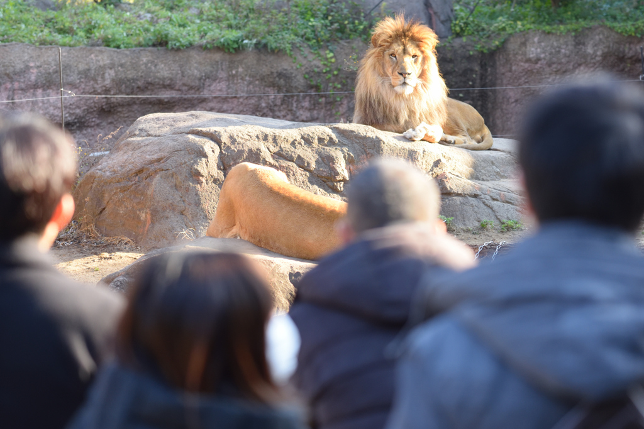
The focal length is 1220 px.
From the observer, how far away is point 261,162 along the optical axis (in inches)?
494

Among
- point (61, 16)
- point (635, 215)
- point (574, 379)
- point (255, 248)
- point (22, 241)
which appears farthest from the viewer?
point (61, 16)

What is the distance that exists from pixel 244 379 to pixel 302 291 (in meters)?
0.75

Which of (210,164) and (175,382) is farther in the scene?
(210,164)

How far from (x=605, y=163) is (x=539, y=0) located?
1001 inches

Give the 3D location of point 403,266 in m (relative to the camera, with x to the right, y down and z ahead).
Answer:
(0.18, 0.12, 2.74)

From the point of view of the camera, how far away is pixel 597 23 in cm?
2462

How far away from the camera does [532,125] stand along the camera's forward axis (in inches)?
87.5

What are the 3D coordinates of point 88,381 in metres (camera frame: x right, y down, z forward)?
(-0.56, 0.40, 2.93)

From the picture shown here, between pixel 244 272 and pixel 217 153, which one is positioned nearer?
pixel 244 272

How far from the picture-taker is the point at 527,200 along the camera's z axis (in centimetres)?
240

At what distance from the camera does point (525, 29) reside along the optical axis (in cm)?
2478

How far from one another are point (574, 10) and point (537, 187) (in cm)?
2477

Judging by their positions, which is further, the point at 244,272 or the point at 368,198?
the point at 368,198

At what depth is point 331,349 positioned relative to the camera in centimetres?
281

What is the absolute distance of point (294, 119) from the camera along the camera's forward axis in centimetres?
2344

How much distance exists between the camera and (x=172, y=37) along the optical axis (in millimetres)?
22609

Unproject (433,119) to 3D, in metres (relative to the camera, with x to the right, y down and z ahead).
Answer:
(1.43, -1.23, 15.62)

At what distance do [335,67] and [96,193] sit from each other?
11.4 meters

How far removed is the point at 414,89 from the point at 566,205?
13.4m

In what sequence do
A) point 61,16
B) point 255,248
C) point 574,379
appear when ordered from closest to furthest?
point 574,379 → point 255,248 → point 61,16

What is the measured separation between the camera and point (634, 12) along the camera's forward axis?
2547 centimetres

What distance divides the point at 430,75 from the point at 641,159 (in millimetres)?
13609
